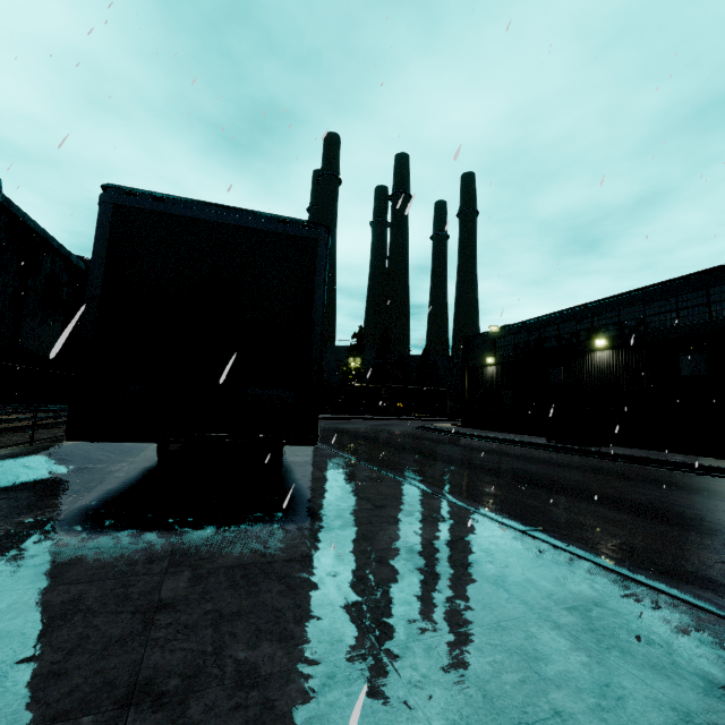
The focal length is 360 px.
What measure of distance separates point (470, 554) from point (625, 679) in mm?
1658

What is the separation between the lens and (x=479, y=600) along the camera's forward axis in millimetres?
2697

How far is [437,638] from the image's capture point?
2.23 meters

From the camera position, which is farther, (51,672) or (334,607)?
(334,607)

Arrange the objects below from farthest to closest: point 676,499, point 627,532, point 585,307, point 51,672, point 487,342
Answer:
point 487,342 > point 585,307 > point 676,499 > point 627,532 > point 51,672

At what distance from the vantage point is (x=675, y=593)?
292 cm

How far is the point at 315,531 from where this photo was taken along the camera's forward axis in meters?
3.99

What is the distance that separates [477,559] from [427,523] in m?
1.04

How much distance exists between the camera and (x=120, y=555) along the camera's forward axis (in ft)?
10.4

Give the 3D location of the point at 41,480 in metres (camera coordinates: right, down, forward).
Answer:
(-6.71, 2.47, 7.57)

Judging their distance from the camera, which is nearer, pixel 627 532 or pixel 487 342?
pixel 627 532

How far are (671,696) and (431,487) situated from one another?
4.62 meters

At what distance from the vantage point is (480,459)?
42.3 feet

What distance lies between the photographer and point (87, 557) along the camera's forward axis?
309 centimetres

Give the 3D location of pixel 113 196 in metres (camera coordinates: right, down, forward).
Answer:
(-2.81, -1.87, 4.09)

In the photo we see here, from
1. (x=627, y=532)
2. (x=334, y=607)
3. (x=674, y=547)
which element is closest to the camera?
(x=334, y=607)

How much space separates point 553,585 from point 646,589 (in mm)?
772

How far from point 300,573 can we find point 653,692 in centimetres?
230

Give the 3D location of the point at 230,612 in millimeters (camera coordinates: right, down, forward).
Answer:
(-874, 1654, 2400)

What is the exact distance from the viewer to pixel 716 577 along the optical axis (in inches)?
156

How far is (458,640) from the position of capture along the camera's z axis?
2219mm

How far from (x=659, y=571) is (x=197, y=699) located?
4.76 metres

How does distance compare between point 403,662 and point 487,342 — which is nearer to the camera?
point 403,662
